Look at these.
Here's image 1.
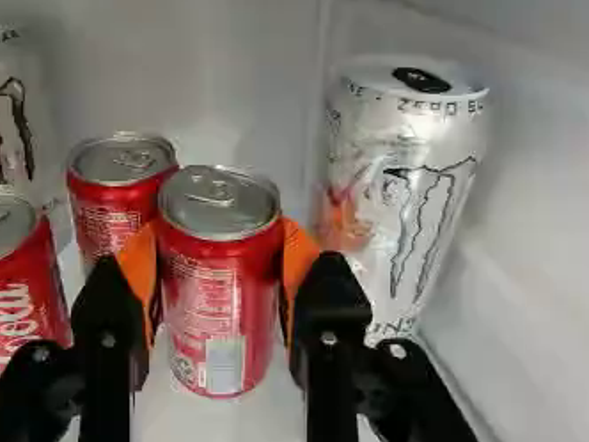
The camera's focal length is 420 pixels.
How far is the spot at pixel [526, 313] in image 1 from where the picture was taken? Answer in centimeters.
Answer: 19.9
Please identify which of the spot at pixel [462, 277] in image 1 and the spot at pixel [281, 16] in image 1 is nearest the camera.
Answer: spot at pixel [462, 277] in image 1
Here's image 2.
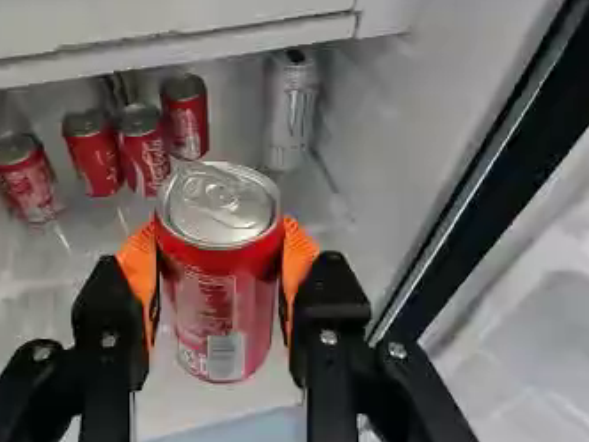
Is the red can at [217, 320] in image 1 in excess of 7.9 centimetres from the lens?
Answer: yes
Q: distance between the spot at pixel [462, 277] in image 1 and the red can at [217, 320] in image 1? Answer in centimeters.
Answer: 12.3
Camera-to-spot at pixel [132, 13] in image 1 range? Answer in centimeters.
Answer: 27.0
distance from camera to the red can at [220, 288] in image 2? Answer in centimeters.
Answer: 17.6
